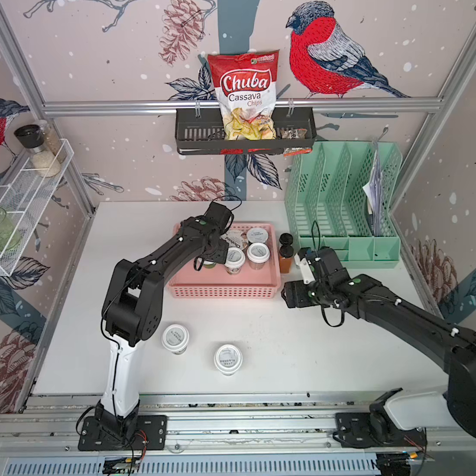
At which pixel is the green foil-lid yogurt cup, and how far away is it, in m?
(255, 235), 1.063 m
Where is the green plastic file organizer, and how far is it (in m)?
(336, 195), 1.141 m
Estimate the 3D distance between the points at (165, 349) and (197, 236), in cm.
33.5
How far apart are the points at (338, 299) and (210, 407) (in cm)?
45.2
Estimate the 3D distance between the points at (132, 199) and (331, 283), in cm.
86.7
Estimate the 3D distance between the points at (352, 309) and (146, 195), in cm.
88.9
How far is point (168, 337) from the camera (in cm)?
83.1
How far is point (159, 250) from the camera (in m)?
0.625
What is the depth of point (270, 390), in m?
0.813
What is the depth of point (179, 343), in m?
0.817
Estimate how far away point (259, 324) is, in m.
0.931
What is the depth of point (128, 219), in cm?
121.9
